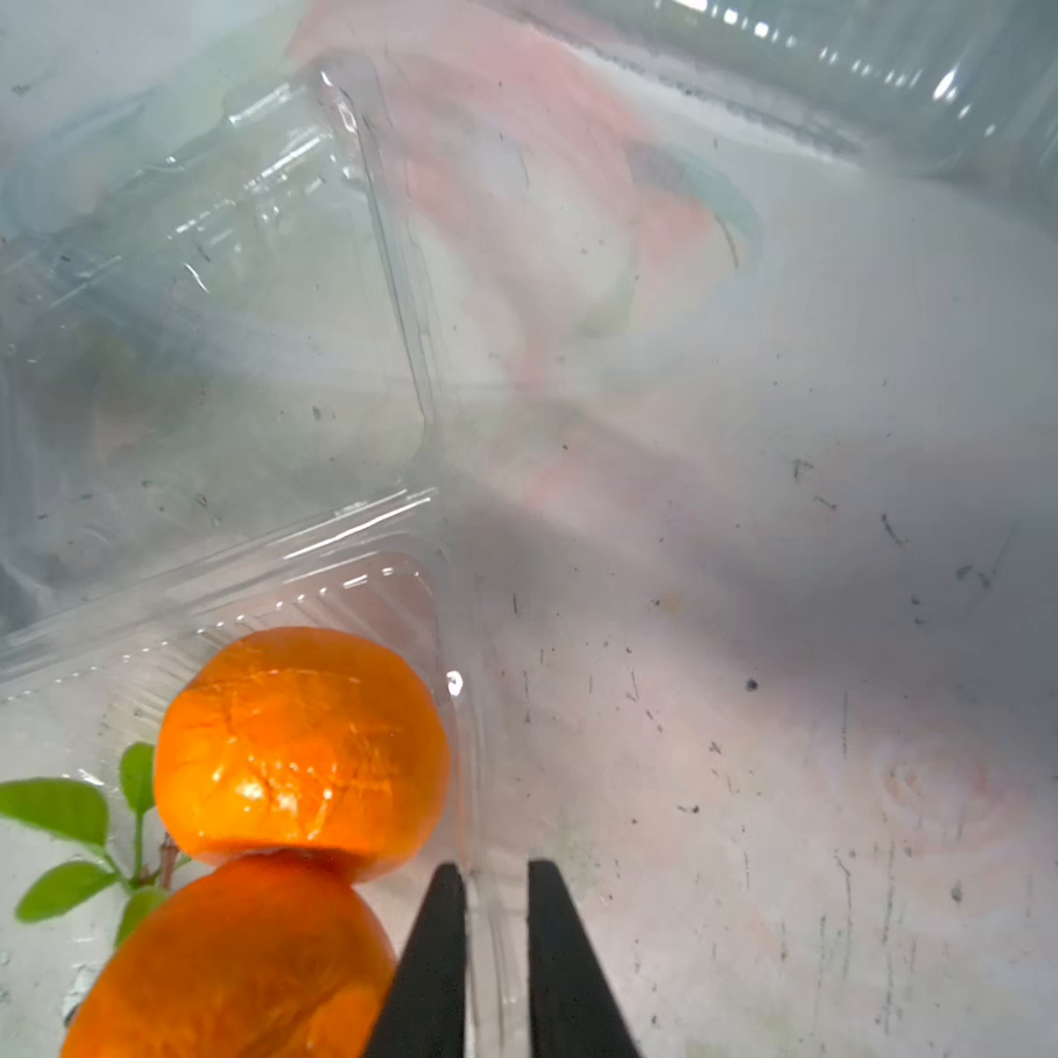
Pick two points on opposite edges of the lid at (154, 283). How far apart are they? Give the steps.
True size ≈ 16.7 cm
Opposite edges: (113, 106), (217, 551)
Apparent size = sqrt((217 - 113)^2 + (551 - 106)^2) = 457 px
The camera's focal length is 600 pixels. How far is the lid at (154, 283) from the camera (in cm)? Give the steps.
Distance = focal length * true size / apparent size = 600 * 16.7 / 457 = 21.9 cm
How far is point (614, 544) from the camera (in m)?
0.188
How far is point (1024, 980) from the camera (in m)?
0.162
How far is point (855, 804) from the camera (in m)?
0.172
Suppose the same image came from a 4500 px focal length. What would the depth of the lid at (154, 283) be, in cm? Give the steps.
Distance = focal length * true size / apparent size = 4500 * 16.7 / 457 = 164.4 cm
